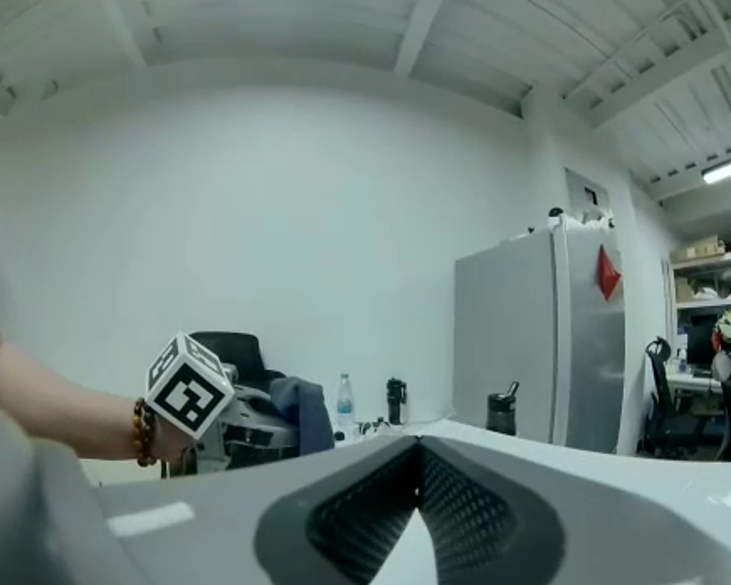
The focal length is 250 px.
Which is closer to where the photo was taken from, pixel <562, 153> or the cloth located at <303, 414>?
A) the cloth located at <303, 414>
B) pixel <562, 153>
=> A
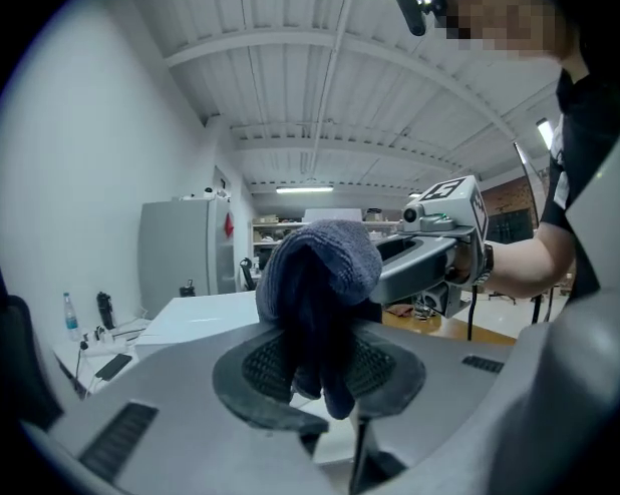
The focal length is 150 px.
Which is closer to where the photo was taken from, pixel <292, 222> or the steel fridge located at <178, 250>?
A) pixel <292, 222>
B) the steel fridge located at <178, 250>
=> B
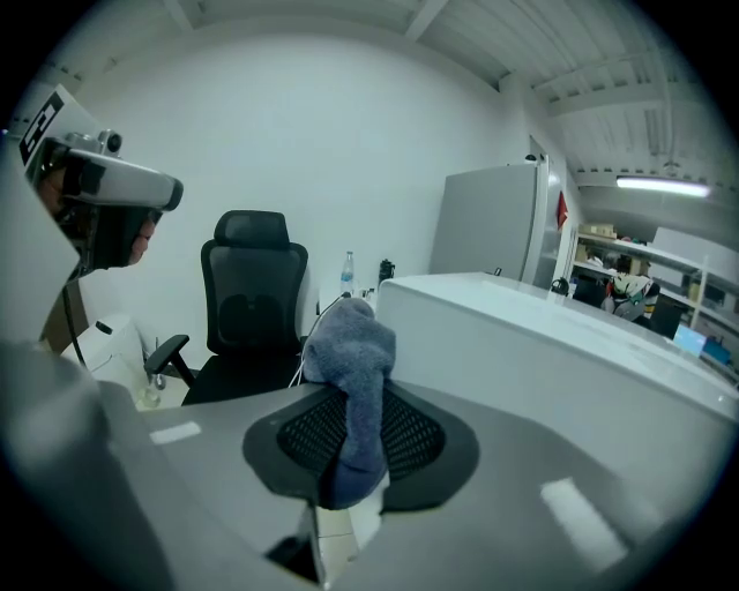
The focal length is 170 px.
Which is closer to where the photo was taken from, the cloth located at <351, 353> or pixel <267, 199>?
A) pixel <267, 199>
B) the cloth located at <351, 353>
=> B
